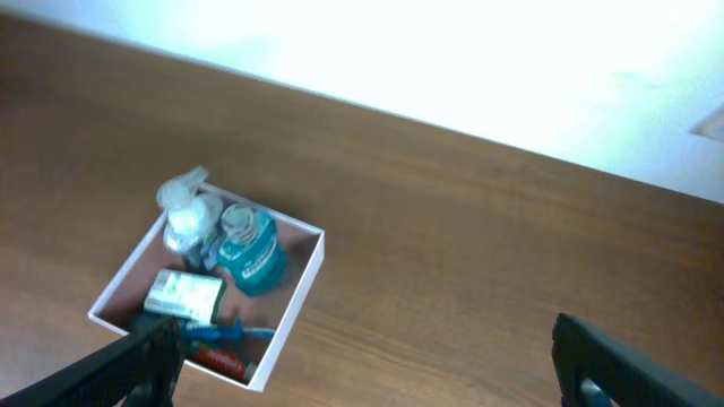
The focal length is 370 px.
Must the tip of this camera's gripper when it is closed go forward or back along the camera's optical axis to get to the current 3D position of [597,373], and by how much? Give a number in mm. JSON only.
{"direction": "back", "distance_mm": 18}

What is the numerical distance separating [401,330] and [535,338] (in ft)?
0.62

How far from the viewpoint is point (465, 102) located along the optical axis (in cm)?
62.1

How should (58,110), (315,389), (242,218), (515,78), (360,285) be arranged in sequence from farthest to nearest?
(58,110) → (515,78) → (360,285) → (315,389) → (242,218)

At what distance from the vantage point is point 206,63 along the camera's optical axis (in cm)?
71.7

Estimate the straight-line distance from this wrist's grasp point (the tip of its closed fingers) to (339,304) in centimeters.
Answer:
42.5

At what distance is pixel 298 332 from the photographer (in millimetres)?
482

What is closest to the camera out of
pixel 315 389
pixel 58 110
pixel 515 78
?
pixel 315 389

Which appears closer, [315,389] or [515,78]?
[315,389]

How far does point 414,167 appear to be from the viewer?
0.63m

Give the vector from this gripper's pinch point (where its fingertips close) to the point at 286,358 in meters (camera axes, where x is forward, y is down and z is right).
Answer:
(0.370, 0.165, -0.091)

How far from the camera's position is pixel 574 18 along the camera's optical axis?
1.518 ft

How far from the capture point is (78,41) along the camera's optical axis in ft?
2.37

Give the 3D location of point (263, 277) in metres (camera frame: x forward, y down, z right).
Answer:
(0.460, 0.095, -0.120)

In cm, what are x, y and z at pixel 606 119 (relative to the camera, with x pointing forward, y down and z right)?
(57.2, -13.0, 39.1)

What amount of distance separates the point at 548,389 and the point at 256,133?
584 millimetres

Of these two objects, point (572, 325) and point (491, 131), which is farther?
point (491, 131)

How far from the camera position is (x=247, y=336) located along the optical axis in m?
0.47

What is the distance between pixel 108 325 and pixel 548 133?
690mm

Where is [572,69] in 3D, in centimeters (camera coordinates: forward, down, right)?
(52.0, -19.0, 30.6)

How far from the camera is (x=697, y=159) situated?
0.59 m

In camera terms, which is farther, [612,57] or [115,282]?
[612,57]

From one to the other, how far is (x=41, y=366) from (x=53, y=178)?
0.930ft

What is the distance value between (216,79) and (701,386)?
0.90m

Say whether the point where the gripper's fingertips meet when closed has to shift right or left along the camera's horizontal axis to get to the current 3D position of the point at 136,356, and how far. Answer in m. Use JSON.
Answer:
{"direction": "left", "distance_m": 0.047}

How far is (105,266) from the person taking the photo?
0.50 meters

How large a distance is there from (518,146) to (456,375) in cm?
41.9
